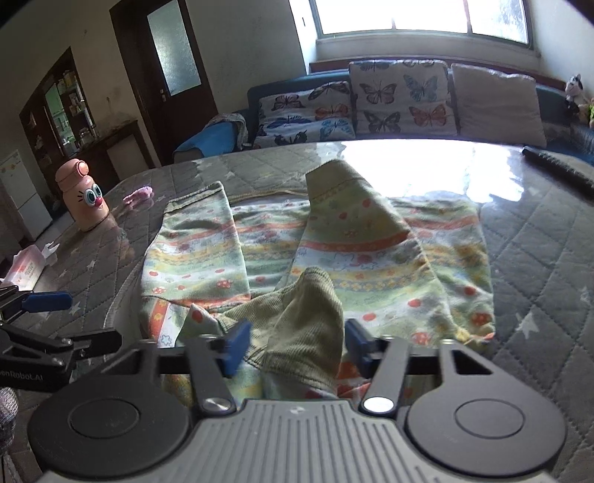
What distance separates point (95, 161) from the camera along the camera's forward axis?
7.203 feet

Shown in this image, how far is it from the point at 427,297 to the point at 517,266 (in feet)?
0.355

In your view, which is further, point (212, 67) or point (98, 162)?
point (98, 162)

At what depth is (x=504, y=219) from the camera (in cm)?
23.9

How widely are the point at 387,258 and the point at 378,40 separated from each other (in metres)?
2.339

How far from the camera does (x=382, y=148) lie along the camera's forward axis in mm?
429

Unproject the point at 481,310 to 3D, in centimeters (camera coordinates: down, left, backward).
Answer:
(3.9, -13.6, -16.8)

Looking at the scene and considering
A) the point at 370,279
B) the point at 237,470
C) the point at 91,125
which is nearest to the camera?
the point at 237,470

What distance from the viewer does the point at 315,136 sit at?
4.649 ft

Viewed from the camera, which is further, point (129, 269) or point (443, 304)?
point (129, 269)

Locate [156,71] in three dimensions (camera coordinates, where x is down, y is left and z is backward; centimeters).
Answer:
(-181.1, 136.6, -198.4)

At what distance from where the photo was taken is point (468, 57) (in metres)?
1.468

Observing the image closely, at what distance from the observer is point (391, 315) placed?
6.74 inches

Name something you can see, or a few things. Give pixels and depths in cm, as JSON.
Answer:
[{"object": "garment", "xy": [316, 256], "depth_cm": 25.5}]

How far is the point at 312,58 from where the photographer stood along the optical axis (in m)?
1.725

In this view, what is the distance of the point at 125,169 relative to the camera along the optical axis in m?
2.532

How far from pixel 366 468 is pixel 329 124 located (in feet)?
5.319

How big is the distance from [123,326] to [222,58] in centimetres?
209.7
